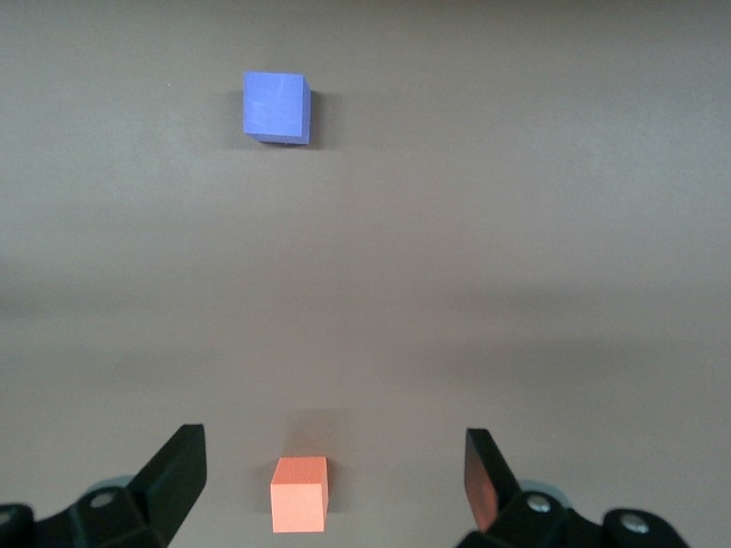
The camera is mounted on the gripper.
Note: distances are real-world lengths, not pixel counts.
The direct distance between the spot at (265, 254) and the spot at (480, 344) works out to 28.6 cm.
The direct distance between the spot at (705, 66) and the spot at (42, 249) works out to 80.3 cm.
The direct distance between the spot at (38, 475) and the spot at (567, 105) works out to 80.7 cm.
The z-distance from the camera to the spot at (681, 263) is 53.7 cm.
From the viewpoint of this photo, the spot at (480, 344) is 55.0 cm away.
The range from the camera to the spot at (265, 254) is 52.9 cm.
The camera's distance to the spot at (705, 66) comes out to 50.1 cm.
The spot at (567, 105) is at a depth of 50.6 cm.
